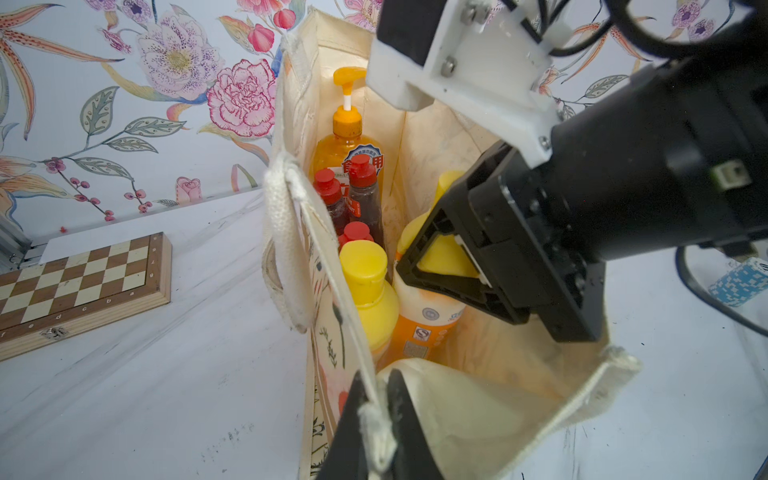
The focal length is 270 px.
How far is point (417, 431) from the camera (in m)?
0.067
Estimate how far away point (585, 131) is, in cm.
9.3
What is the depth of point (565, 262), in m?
0.098
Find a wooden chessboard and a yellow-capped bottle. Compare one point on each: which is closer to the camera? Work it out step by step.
Wooden chessboard: pixel (62, 297), depth: about 35.8 cm
Yellow-capped bottle: pixel (364, 257), depth: about 14.7 cm
Depths: 14.7 < 35.8
Answer: yellow-capped bottle
